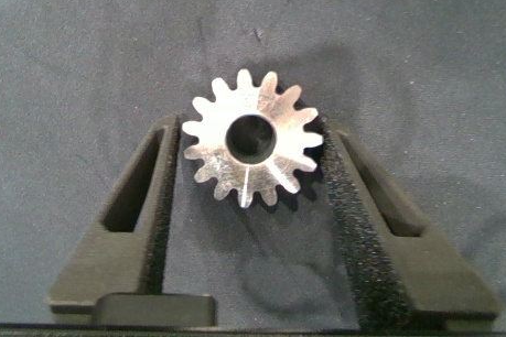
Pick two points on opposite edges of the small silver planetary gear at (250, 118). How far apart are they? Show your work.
Physical size ≈ 3.8 cm
Edges: (247, 70), (257, 191)
Size in the image = √((257 - 247)² + (191 - 70)²) = 121 px
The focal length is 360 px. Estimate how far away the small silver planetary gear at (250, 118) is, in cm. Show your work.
Distance = focal length · physical size / size in the image = 360 · 3.8 / 121 = 11.3 cm
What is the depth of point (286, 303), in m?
0.138
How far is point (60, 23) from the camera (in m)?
0.134
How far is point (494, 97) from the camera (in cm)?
12.4
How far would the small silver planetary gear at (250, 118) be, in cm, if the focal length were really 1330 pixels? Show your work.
Distance = focal length · physical size / size in the image = 1330 · 3.8 / 121 = 41.8 cm
